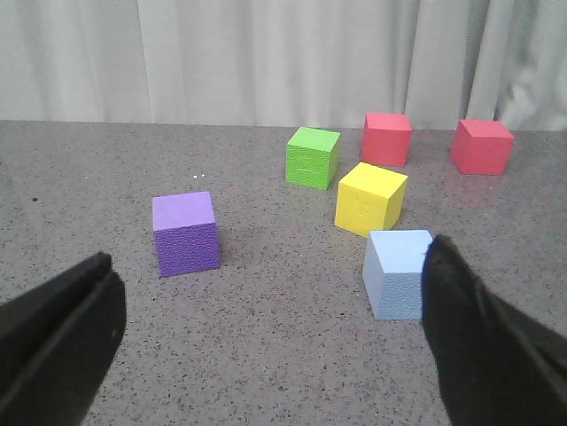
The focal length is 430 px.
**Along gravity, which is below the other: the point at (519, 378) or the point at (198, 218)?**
The point at (198, 218)

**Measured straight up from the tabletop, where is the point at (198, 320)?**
0.0 centimetres

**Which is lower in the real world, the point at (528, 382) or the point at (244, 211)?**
The point at (244, 211)

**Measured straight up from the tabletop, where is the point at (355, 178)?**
6.2 centimetres

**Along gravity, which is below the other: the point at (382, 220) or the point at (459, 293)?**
The point at (382, 220)

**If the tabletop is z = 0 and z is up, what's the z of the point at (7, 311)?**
25.9 centimetres

